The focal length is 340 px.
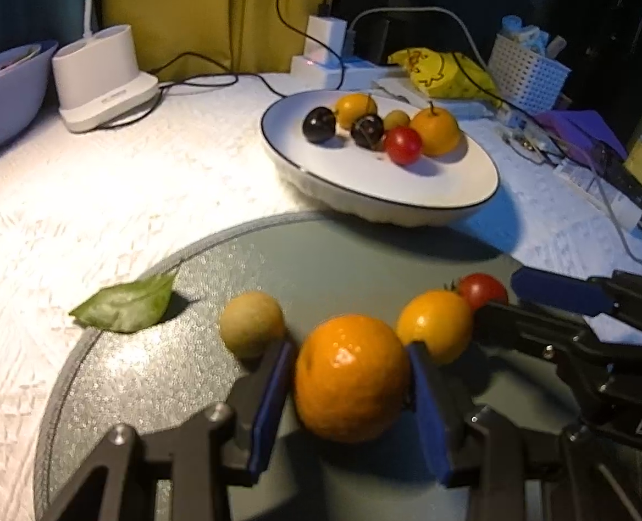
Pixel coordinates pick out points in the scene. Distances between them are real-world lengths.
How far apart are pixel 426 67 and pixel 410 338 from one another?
0.334m

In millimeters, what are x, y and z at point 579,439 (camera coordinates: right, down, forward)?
(62, 44, 55)

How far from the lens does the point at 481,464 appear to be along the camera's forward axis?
58 millimetres

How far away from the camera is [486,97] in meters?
0.366

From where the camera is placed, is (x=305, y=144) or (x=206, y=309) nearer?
(x=206, y=309)

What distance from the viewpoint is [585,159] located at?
30.7 centimetres

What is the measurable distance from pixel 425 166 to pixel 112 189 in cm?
23.1

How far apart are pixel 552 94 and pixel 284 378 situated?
1.778 ft

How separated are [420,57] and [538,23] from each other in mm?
542

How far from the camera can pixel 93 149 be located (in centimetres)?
22.0

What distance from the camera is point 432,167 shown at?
9.95 inches

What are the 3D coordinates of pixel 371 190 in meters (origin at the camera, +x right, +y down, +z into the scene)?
(0.033, -0.046, 0.217)

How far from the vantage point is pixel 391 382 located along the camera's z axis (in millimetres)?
95

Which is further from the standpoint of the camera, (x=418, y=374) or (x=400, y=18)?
(x=400, y=18)

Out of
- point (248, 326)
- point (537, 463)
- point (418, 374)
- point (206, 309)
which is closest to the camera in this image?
point (537, 463)

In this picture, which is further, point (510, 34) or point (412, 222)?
point (510, 34)

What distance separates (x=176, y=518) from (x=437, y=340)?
0.108 metres

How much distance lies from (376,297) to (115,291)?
0.129 meters

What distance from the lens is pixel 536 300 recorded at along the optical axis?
157mm

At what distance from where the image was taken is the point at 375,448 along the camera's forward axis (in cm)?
11.5

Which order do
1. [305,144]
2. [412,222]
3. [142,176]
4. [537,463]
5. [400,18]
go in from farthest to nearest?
[400,18] → [305,144] → [142,176] → [412,222] → [537,463]

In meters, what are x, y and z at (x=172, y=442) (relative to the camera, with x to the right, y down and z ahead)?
(-0.038, 0.045, 0.070)

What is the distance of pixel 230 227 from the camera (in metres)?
0.185
